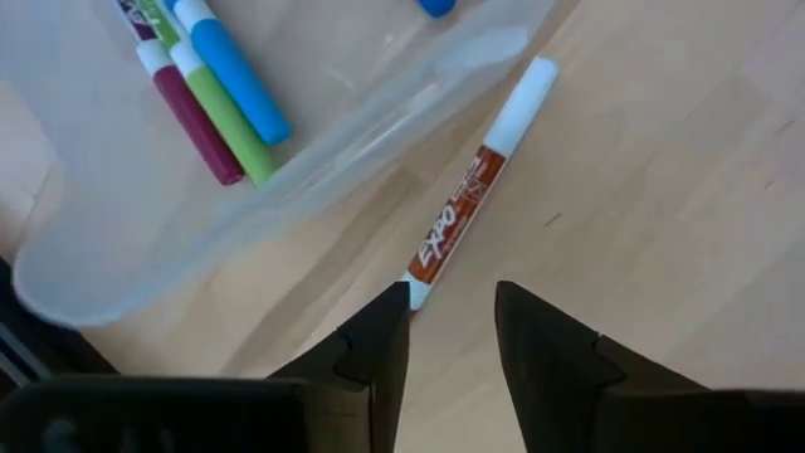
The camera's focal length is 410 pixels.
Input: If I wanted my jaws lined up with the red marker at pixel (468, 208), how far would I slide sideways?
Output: right by 10mm
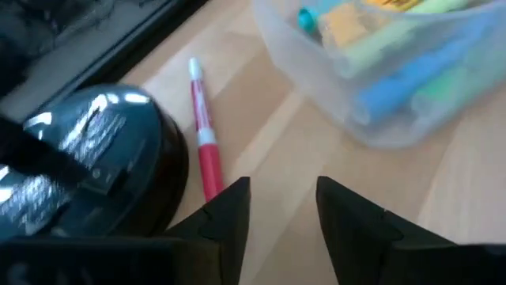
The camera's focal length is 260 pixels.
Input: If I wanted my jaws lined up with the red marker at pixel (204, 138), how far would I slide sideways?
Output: left by 41mm
